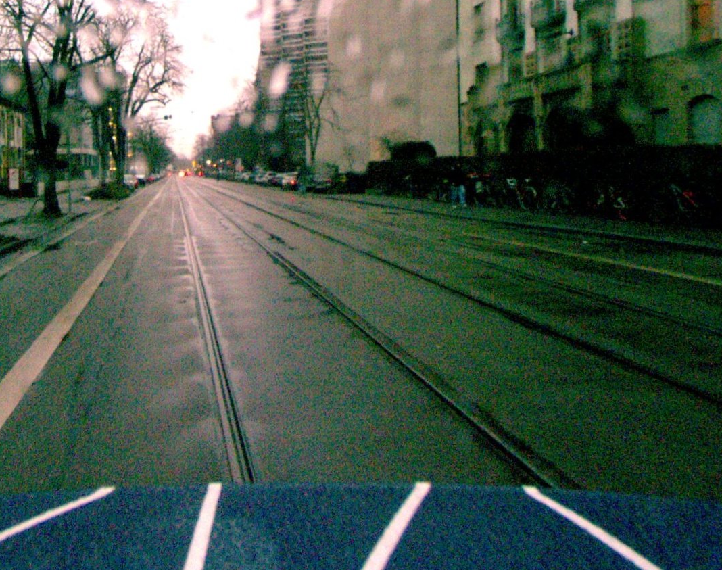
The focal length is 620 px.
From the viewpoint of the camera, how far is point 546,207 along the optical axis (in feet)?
67.8

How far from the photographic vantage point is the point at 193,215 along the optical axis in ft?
70.7

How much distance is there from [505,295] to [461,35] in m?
33.1

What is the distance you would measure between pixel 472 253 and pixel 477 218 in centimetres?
745

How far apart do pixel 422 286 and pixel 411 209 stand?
49.8 ft

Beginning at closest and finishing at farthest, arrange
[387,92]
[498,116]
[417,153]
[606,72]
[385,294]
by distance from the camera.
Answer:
[385,294]
[606,72]
[498,116]
[417,153]
[387,92]

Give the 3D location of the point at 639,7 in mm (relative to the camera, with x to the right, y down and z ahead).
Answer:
(9859, -10214, 24094)

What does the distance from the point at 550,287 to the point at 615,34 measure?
20020 millimetres

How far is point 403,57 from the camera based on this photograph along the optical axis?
5114 centimetres

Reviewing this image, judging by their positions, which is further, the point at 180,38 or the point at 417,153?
the point at 180,38

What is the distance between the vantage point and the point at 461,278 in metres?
9.80

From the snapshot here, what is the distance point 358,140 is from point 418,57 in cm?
1604

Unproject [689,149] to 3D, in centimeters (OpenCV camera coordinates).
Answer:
(892, -399, 1964)

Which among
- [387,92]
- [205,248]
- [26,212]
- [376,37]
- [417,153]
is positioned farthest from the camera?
[376,37]

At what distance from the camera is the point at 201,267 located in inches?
414

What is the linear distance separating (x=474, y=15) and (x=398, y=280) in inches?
1236

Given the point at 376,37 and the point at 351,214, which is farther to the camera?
the point at 376,37

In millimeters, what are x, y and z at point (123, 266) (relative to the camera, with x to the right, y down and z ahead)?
(-4227, -273, 10395)

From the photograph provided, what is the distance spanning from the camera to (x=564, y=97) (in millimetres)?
25868

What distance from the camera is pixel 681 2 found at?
22894mm

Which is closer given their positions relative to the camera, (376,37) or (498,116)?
(498,116)

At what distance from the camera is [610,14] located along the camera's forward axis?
83.7 ft

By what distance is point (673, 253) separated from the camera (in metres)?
12.9
